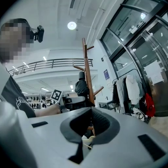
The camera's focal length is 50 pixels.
From where this photo was taken, how far away is the stand at (x=86, y=72)? 1.0 feet.
From where this photo was taken, how far away is point (x=106, y=63)? 6.4 feet.
From where this photo was taken, how far away is point (x=105, y=52)? 7.1 feet.
From where this photo was taken, how far away is point (x=48, y=62)? 8.7 feet.
From where this photo was taken, how far away is point (x=74, y=69)? 8.6 feet.
From where this photo was taken, how far away is point (x=48, y=70)? 7.6 feet.
